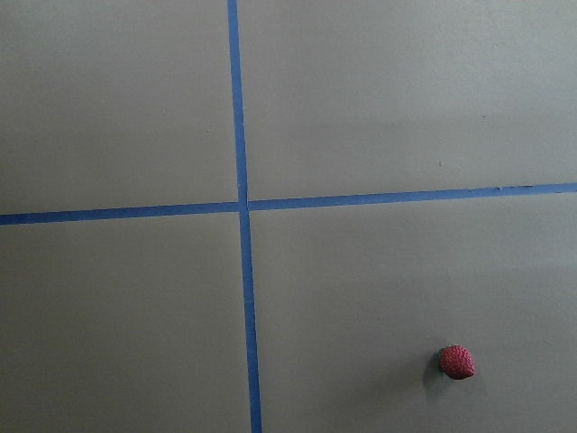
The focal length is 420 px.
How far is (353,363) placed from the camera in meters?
0.405

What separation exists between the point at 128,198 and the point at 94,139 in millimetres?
68

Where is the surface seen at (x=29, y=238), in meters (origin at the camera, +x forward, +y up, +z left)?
(0.397, -0.019, 0.247)

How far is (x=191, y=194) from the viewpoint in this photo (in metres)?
0.412

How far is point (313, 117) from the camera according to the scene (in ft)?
1.410

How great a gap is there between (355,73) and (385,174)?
11.1 centimetres

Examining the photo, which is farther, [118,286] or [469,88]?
[469,88]

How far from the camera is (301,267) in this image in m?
0.412

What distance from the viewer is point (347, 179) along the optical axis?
425 mm

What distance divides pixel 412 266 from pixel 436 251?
3.0cm

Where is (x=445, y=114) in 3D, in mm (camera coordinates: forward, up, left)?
(441, 110, -165)

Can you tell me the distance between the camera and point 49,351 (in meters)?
0.388

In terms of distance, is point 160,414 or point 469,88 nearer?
point 160,414

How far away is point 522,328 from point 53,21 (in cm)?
56.5

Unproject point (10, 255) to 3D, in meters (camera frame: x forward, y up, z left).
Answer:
(0.394, -0.035, 0.263)

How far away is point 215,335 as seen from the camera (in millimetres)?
399

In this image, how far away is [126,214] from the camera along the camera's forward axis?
40.6cm

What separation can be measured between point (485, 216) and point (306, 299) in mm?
204

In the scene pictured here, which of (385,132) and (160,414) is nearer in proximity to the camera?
(160,414)

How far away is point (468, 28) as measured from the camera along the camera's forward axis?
0.453 metres

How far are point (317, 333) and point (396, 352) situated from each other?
79 millimetres
